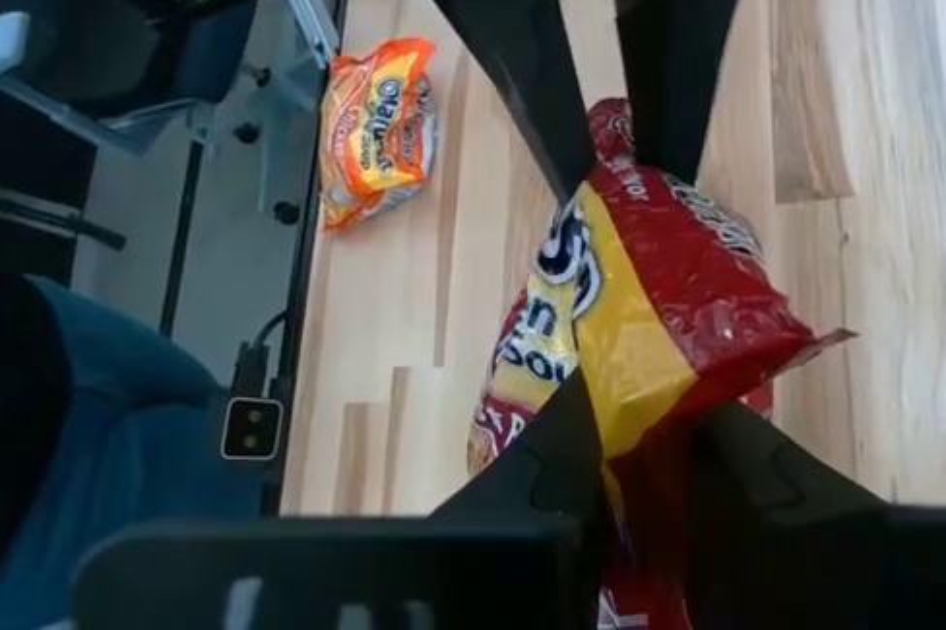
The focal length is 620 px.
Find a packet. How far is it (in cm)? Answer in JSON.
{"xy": [378, 119], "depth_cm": 45.0}
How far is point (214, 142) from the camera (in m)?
2.07
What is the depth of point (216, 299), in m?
1.89
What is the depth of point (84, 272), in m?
2.24
